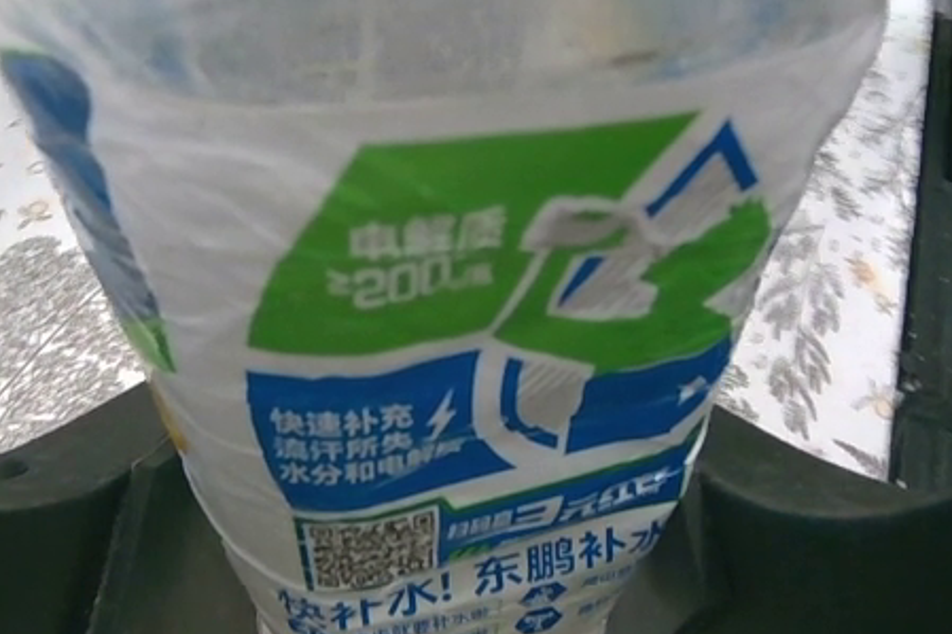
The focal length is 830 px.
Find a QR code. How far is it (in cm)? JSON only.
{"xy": [353, 556], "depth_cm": 6.8}
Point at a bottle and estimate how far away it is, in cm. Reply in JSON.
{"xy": [437, 47], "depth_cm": 4.2}
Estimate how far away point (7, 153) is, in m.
0.305
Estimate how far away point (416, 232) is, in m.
0.047
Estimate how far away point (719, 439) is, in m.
0.086
